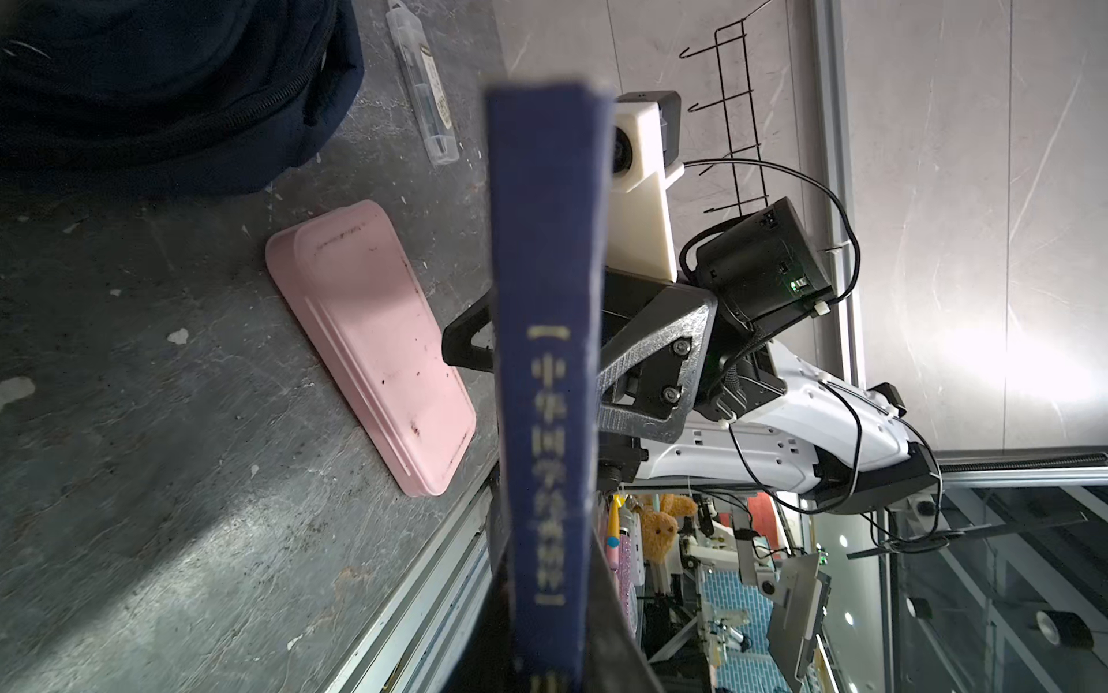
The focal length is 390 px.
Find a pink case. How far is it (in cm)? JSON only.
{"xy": [336, 261], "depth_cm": 23.6}
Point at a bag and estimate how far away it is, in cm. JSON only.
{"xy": [159, 97], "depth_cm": 15.1}
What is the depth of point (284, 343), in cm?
22.8
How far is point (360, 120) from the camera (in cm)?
31.4
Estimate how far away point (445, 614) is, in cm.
32.0
